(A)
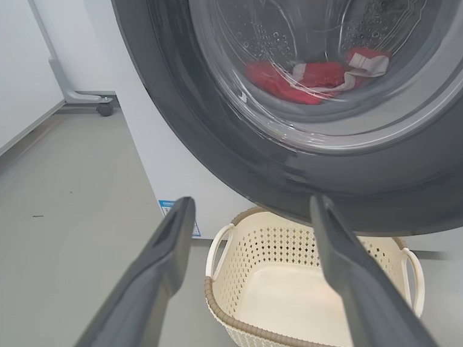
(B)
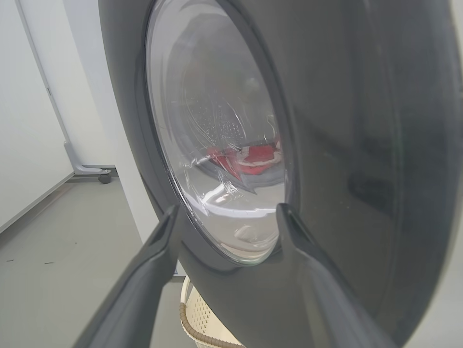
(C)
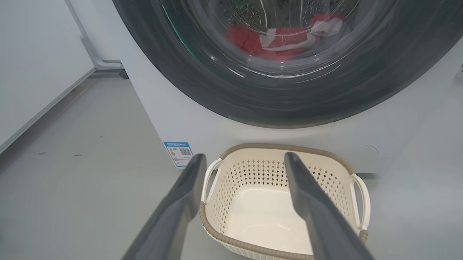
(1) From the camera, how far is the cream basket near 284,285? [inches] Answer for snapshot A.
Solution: 20.7 inches.
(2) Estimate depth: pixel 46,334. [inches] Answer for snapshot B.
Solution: 19.2 inches.
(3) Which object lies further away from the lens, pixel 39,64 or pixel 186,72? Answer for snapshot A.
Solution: Pixel 39,64.
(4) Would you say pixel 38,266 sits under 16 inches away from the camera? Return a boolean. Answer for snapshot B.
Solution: False
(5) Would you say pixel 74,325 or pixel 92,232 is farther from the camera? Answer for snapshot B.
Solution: Pixel 92,232.
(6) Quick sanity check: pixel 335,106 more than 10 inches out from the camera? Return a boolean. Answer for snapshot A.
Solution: True
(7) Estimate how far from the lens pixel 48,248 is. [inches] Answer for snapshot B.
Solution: 28.4 inches.
